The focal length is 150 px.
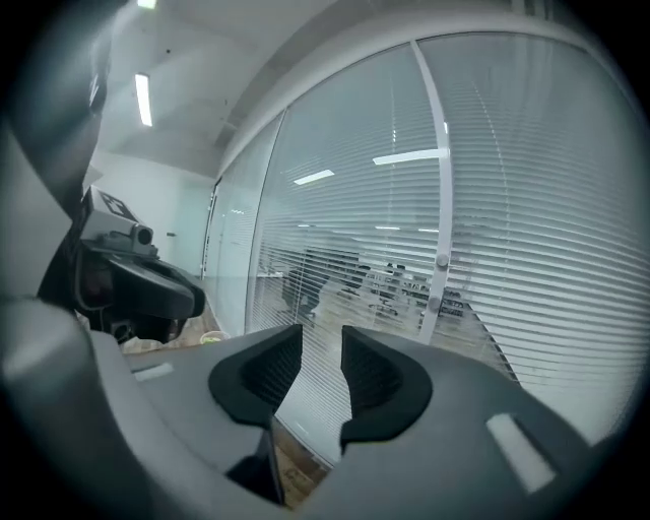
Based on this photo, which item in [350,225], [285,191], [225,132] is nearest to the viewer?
[350,225]

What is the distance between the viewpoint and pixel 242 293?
1114 mm

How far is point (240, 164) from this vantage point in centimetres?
154.8

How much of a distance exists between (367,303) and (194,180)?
13.042 feet

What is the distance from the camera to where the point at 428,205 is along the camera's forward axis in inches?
13.60

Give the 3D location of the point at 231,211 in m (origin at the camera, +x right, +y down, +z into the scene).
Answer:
(-1.069, -0.509, 1.541)

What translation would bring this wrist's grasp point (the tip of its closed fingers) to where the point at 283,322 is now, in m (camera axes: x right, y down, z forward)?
(-0.210, 0.291, 0.643)

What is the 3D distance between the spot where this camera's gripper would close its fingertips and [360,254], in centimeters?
40.2

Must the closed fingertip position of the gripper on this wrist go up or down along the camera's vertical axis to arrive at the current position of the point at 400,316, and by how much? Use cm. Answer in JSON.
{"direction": "down", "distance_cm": 11.4}

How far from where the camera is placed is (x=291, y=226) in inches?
28.94

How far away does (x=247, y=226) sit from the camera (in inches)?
44.09

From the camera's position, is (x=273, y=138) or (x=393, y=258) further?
(x=273, y=138)

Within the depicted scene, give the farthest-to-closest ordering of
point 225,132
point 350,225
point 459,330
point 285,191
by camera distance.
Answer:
1. point 225,132
2. point 285,191
3. point 350,225
4. point 459,330

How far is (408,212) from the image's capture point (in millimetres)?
383

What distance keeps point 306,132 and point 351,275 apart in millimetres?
814

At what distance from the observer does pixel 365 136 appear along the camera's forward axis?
0.48 metres

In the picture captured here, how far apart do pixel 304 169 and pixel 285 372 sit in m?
0.81

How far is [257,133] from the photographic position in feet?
4.25

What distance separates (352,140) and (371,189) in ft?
0.80

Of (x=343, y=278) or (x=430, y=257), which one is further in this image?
(x=343, y=278)

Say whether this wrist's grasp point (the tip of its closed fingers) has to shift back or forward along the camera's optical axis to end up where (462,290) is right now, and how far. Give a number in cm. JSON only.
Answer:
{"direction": "forward", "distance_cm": 17.9}

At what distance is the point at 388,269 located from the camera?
42.1 centimetres

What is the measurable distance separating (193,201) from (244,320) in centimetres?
312.9

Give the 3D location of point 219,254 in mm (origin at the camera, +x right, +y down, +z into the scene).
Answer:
(-1363, -29, 1752)

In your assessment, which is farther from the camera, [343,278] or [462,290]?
[343,278]

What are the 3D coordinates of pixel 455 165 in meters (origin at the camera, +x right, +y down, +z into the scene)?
(0.340, -0.240, 0.293)

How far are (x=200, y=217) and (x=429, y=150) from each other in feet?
12.75
